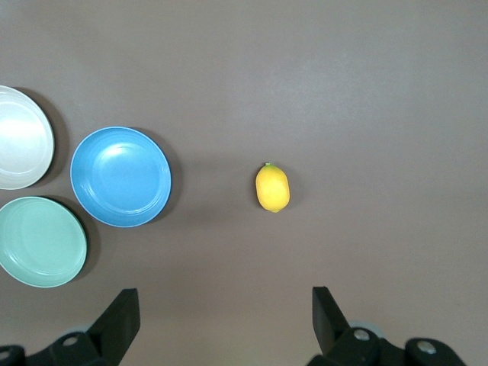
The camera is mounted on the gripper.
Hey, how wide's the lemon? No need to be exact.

6 centimetres

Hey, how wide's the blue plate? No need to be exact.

20 centimetres

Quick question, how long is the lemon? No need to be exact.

9 centimetres

